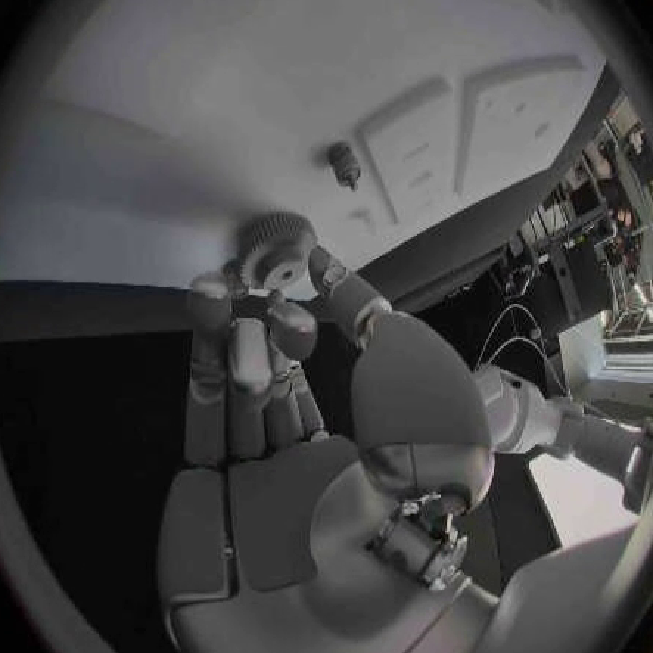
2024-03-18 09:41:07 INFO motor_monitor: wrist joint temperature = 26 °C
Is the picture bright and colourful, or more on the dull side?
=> It's rather dull and nearly colourless, with dark areas on the left and a few bright patches on the right.
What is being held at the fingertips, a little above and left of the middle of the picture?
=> A grey toothed gear
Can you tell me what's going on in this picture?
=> A grey robotic hand holds a toothed gear between its fingers near a pale surface, with a small ridged part sitting nearby and a cluttered room off to the side.
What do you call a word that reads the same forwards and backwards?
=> A palindrome
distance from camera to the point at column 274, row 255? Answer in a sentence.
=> The point at column 274, row 255 is at a depth of 12.8 centimetres.
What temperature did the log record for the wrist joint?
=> The log recorded a wrist joint temperature of 26 °C.
